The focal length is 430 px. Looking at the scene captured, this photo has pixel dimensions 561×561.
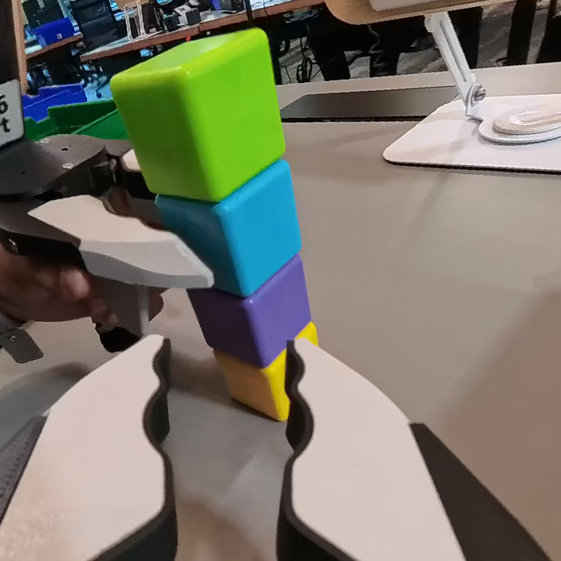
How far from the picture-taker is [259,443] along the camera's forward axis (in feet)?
0.721

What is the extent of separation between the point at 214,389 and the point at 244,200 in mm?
135

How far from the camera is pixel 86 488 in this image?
6.8 centimetres

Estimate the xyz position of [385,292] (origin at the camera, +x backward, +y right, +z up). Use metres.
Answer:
(-0.310, 0.068, -0.013)

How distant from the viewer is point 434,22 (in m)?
0.437

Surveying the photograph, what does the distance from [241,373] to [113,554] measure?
0.162 m

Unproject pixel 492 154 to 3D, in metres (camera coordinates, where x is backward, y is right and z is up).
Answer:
(-0.445, 0.184, 0.103)

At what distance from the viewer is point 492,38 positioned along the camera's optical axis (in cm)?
352.3

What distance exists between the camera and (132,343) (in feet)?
0.904

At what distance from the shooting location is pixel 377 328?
11.06 inches

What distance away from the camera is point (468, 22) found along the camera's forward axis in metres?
2.015

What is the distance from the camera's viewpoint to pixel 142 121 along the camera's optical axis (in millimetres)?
160

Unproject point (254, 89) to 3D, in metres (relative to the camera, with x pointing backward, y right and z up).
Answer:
(-0.162, -0.011, 0.061)

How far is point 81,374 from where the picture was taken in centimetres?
29.5
